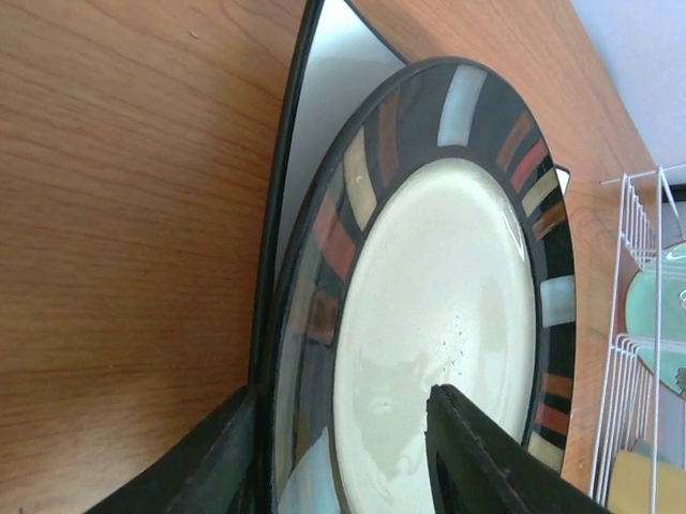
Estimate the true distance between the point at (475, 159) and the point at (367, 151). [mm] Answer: 79 millimeters
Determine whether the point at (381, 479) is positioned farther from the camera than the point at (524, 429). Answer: no
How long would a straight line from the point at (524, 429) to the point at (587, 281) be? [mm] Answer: 241 millimeters
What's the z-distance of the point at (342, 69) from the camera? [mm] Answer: 123 millimeters
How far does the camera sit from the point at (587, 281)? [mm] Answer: 401 millimeters
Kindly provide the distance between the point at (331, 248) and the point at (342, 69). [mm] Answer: 57 millimeters
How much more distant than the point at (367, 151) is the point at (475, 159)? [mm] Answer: 61 millimeters
